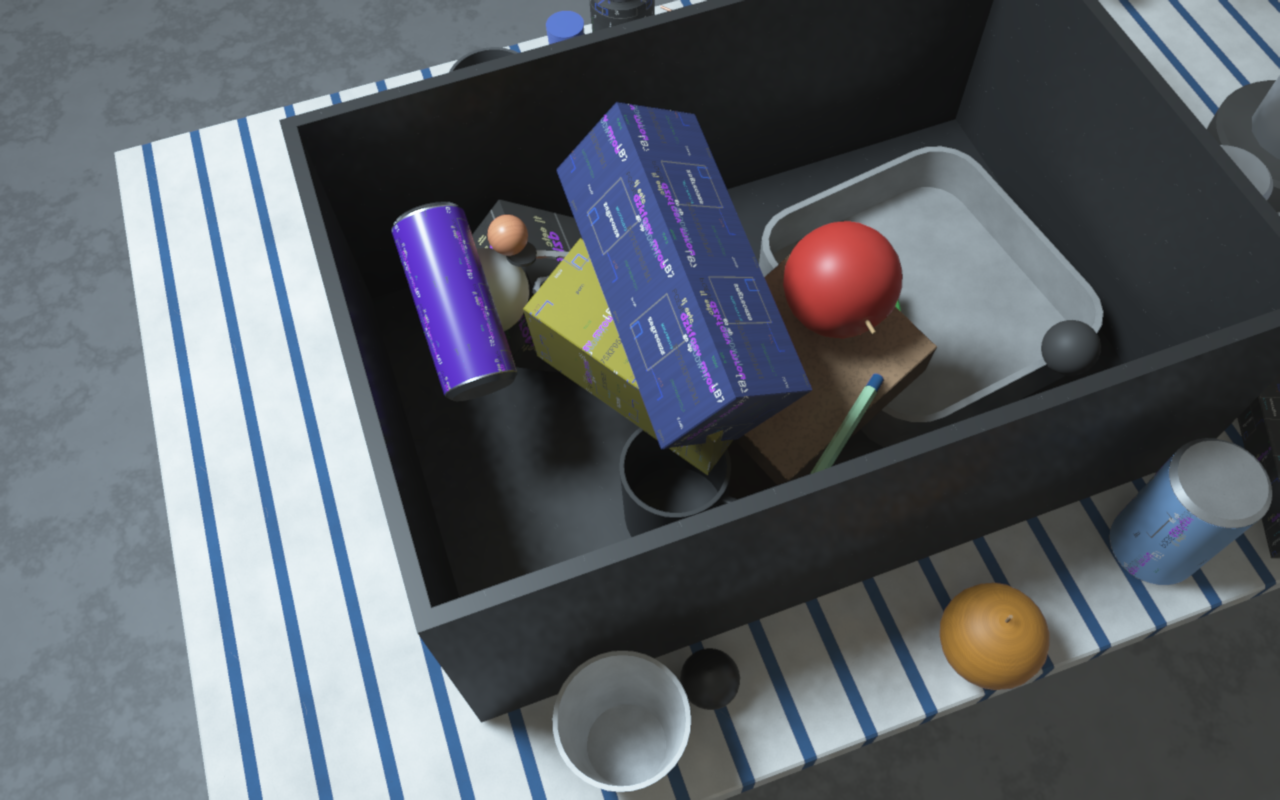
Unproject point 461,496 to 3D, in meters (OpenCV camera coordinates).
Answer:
(-0.143, 0.077, 0.857)

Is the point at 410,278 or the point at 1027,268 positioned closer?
the point at 410,278

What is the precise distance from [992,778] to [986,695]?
62.3 cm

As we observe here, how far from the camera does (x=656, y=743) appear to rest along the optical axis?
0.76 metres

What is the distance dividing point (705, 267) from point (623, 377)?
0.291 feet

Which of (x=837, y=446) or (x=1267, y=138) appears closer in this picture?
(x=837, y=446)

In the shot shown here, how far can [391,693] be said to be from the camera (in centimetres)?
78.6

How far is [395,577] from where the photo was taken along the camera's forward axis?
82.9 cm

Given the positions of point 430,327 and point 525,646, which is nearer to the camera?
point 525,646

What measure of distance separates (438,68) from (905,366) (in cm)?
60.0

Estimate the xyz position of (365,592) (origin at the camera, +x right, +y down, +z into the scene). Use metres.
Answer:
(-0.211, 0.148, 0.824)

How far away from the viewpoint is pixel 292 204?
1012mm

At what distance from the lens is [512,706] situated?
0.77 metres

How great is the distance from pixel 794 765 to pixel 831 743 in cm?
3.1

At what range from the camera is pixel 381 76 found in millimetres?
1931

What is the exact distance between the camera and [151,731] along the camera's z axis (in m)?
1.38

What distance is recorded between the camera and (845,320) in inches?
28.41
